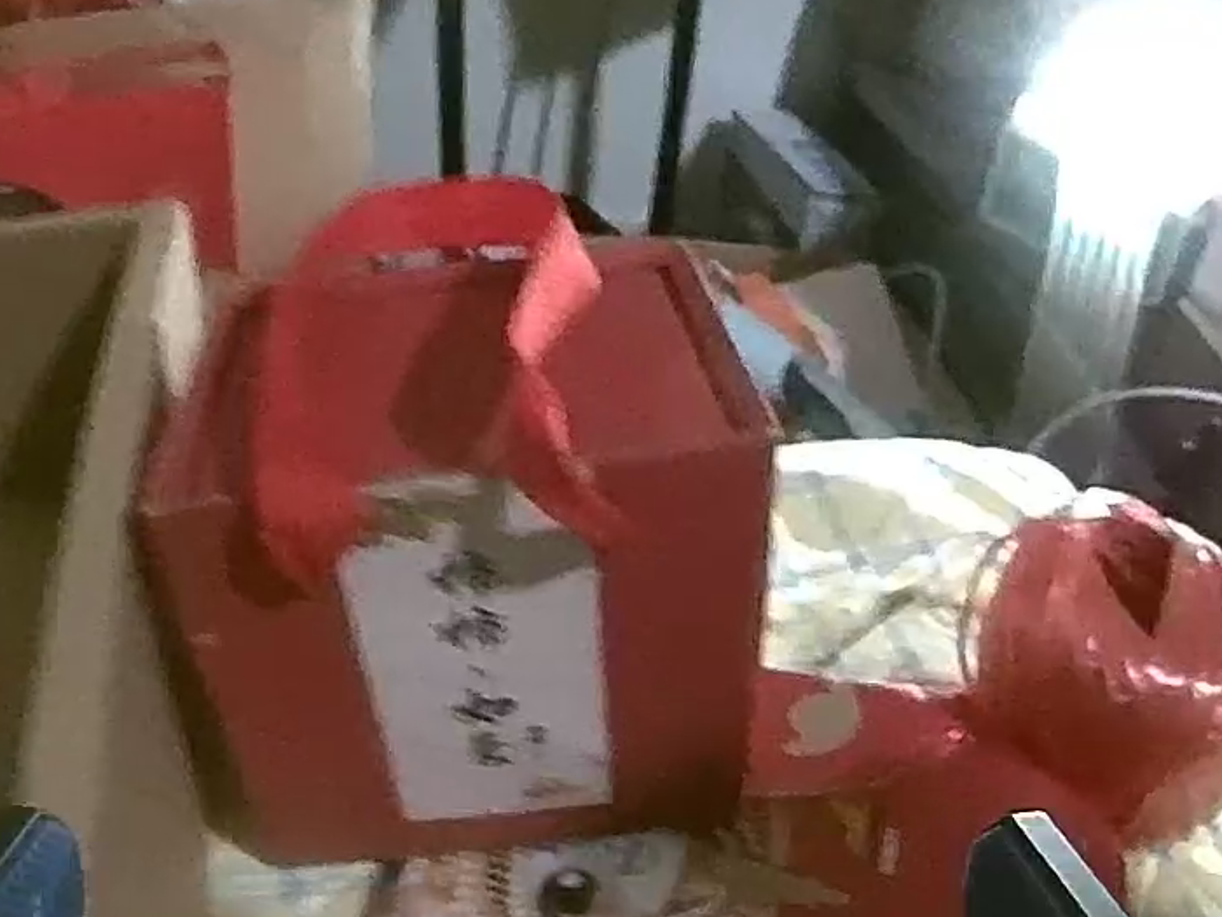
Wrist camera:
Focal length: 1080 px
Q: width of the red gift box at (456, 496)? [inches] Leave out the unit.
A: 5
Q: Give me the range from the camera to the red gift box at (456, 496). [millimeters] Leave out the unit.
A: 197
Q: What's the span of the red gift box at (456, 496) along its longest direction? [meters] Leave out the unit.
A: 0.17
